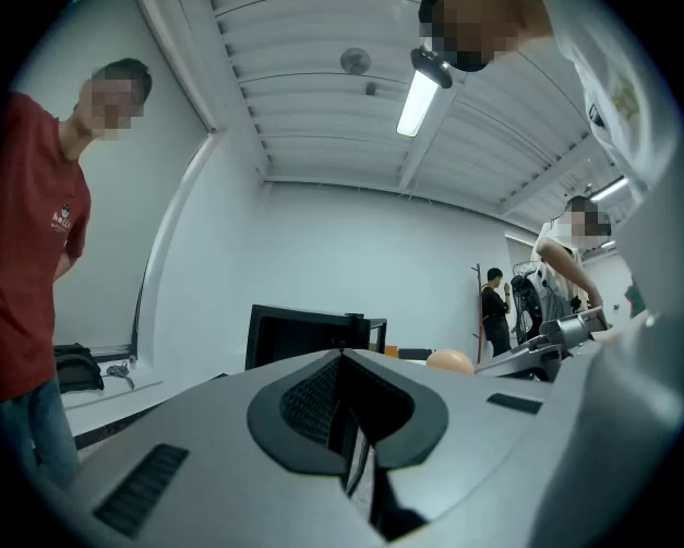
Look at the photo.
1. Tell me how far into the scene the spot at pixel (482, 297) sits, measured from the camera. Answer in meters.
1.64
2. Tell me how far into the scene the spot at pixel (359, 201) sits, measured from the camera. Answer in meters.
2.03
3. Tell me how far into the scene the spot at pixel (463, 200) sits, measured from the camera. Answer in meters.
2.07
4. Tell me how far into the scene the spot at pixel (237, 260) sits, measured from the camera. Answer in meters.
1.69
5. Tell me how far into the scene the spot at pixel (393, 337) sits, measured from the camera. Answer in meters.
1.72
